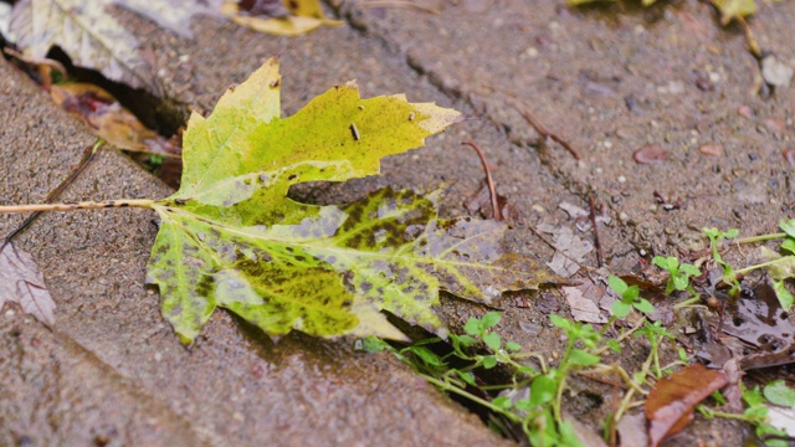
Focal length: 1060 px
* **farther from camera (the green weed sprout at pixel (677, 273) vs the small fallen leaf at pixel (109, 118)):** small fallen leaf
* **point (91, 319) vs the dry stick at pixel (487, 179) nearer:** point (91, 319)
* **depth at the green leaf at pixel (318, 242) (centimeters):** 34.3
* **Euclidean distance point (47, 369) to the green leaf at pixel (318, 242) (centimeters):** 9.1
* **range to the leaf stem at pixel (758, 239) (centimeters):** 37.2
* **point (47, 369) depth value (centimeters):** 30.8
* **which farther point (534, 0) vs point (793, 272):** point (534, 0)
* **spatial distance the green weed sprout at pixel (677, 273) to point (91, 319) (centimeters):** 18.9
